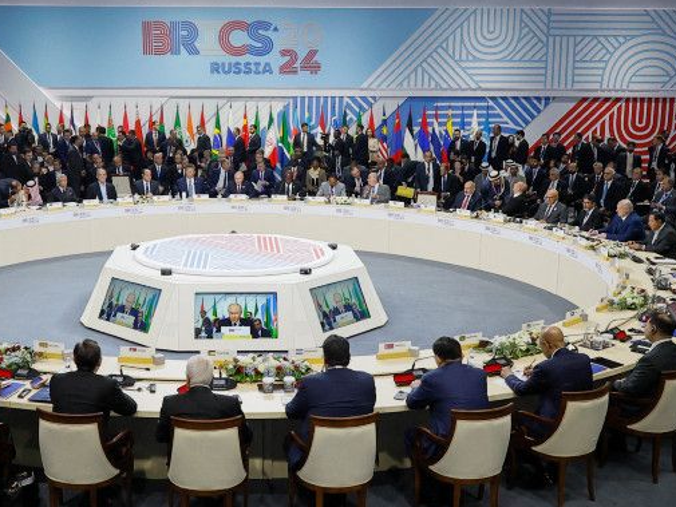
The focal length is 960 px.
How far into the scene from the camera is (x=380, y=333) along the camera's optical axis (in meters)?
10.6

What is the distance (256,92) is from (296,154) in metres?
2.96

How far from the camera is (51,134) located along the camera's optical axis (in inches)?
777

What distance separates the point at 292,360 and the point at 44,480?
1.99 m

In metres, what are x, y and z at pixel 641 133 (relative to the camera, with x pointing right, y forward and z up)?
(6.92, 23.11, 2.72)

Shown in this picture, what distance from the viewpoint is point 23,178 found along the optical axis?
16372mm

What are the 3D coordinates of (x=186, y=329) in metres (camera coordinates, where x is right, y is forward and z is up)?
(-1.53, 9.47, -0.77)

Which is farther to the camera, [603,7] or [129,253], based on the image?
[603,7]

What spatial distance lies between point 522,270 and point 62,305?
20.1ft

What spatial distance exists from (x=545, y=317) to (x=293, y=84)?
38.3ft

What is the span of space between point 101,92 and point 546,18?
10.1 meters

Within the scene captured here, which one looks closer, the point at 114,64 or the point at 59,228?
the point at 59,228

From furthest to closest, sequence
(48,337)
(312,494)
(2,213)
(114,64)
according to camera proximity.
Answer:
(114,64) > (2,213) > (48,337) > (312,494)

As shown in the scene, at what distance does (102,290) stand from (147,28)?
12139 mm

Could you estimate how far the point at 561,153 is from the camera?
63.0ft

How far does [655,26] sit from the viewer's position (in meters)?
22.6

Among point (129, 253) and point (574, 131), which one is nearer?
point (129, 253)

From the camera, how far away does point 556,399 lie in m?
6.48

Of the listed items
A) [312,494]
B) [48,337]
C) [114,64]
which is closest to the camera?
[312,494]

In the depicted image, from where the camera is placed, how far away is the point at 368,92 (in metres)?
22.2

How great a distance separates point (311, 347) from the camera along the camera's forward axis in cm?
949

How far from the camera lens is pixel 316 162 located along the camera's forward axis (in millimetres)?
17607

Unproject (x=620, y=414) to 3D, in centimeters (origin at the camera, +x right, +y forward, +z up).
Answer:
(202, 706, -117)
